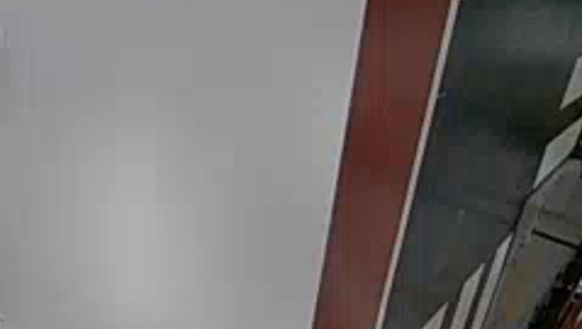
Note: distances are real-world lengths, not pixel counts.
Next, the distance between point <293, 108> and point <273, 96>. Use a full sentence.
A straight line from point <293, 108> to point <273, 96> would be 3 cm long.
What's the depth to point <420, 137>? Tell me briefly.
Point <420, 137> is at a depth of 307 cm.
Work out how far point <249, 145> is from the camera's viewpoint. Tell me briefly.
The distance from the camera to point <249, 145> is 41 cm.
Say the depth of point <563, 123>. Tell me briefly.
The camera is separated from point <563, 123> by 648 cm.
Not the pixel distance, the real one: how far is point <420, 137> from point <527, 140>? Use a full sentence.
Measured in 3D, the distance from point <420, 137> to point <527, 140> is 259 cm.
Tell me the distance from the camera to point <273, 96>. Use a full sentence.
From where the picture was taken, point <273, 96> is about 41 cm away.
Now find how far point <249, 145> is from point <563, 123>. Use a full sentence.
Point <249, 145> lies at a distance from point <563, 123> of about 681 cm.
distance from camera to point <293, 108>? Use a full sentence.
In this image, the depth of point <293, 108> is roughly 44 cm.
